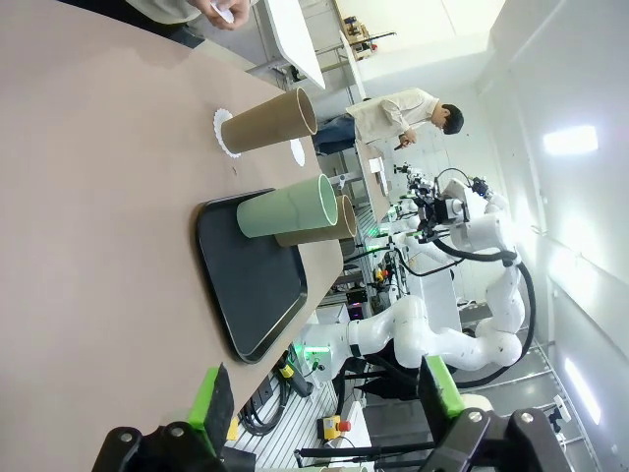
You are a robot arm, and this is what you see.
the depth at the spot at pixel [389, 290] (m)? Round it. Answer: 2.67 metres
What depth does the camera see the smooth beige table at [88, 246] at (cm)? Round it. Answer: 31 centimetres
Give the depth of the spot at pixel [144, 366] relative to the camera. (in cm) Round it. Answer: 35 centimetres
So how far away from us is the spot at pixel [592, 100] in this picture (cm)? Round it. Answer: 204 centimetres
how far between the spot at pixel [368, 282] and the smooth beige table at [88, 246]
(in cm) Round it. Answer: 234 centimetres
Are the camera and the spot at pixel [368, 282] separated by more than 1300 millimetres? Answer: yes
